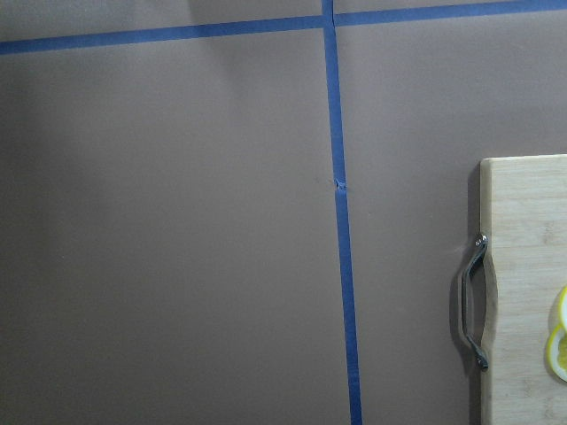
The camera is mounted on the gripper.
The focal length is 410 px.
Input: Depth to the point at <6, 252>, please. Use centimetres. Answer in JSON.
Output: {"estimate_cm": 34.9}
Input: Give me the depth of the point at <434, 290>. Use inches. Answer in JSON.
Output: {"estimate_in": 14.0}
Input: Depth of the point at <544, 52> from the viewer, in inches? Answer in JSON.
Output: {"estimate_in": 13.3}
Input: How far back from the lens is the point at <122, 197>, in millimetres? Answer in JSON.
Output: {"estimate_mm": 346}
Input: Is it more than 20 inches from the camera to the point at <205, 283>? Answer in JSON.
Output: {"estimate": false}
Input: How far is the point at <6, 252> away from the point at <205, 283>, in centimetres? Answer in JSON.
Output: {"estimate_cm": 17.0}
